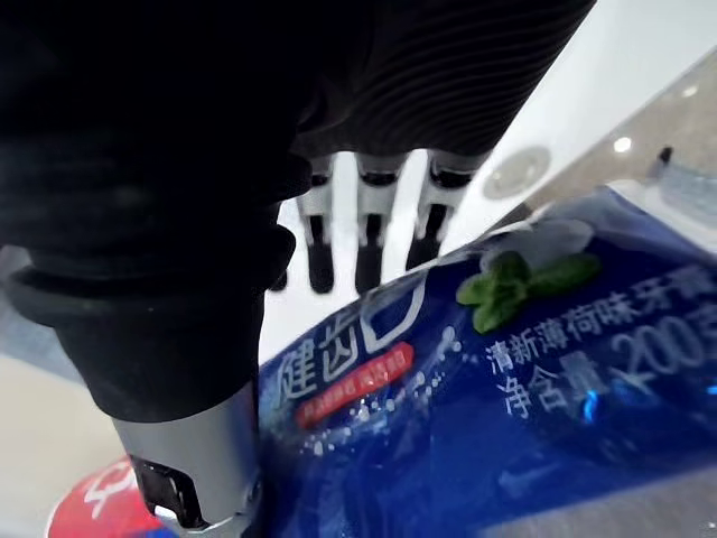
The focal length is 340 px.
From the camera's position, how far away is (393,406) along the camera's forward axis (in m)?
0.074

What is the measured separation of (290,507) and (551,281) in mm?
75

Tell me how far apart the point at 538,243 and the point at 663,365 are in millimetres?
32

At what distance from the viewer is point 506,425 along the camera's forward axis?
0.062 m

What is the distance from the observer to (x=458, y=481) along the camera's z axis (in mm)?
61

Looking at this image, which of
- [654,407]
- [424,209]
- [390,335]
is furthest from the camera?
[424,209]

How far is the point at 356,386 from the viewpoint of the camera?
8.0 cm

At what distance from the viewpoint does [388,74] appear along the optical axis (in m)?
0.064

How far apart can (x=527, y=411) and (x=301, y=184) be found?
0.059 meters

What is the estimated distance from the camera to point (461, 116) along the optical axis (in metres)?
0.078

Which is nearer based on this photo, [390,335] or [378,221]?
[390,335]

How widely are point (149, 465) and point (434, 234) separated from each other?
0.391 ft

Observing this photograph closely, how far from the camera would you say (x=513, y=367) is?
0.066m

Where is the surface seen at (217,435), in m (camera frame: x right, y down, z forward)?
(-0.025, 0.029, 0.064)

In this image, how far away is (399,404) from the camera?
0.074 metres

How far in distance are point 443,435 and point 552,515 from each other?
20 mm

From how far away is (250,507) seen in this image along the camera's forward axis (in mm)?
74

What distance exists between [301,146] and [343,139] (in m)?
0.012

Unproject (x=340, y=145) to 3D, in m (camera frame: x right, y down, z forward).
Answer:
(-0.003, -0.036, 0.089)

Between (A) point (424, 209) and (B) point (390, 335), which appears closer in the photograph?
(B) point (390, 335)

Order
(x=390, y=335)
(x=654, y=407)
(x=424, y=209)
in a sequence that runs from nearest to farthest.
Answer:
(x=654, y=407), (x=390, y=335), (x=424, y=209)

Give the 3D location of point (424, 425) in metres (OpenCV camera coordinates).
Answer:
(0.015, 0.029, 0.069)
